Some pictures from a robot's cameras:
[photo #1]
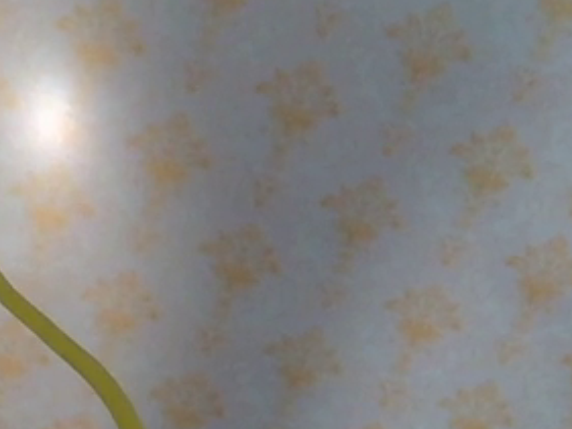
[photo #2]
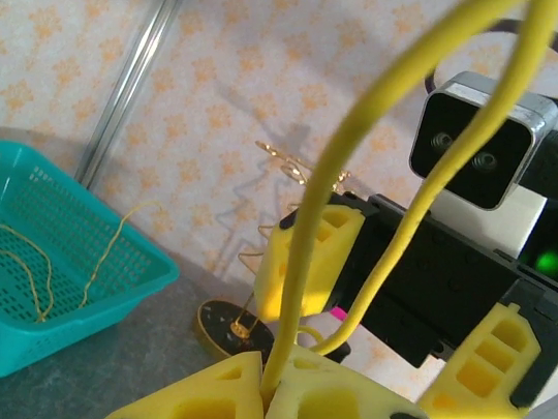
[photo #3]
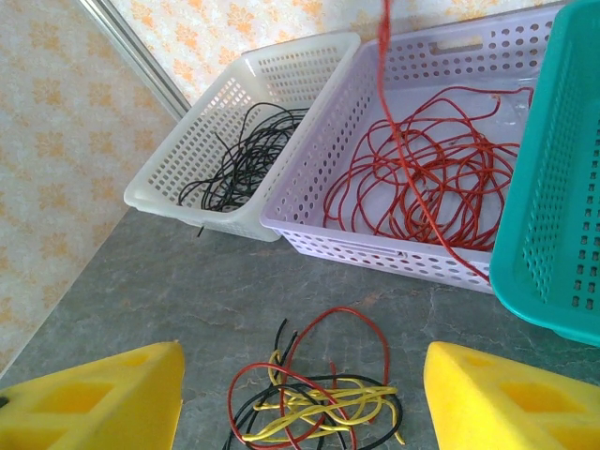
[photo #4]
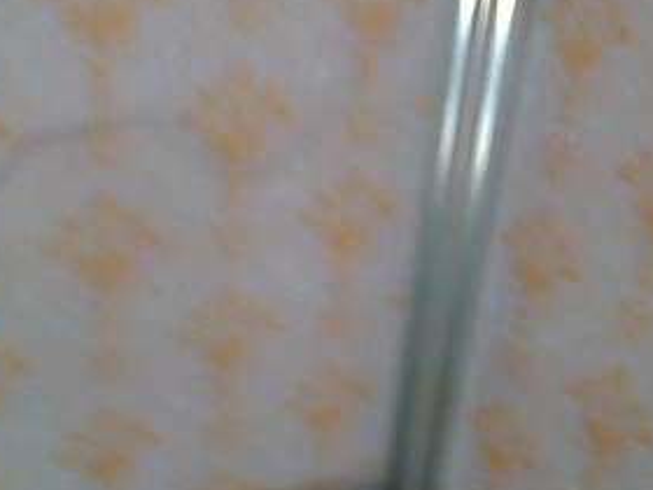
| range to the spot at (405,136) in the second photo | 69.2cm |
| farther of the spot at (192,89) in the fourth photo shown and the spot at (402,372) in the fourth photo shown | the spot at (402,372) in the fourth photo shown |
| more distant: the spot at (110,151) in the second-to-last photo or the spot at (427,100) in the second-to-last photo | the spot at (110,151) in the second-to-last photo |
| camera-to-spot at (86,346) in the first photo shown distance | 58.8cm |
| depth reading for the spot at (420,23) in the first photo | 55.6cm |
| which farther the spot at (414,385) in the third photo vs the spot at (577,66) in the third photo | the spot at (577,66) in the third photo |
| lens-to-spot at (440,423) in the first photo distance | 63.9cm |
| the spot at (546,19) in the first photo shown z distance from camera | 56.5cm |
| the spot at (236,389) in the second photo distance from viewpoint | 7.1cm |
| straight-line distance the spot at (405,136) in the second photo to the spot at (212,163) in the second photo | 36.2cm |
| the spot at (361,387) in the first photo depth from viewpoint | 62.4cm |
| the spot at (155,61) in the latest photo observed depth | 43.6cm |
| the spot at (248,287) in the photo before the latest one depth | 46.0cm |
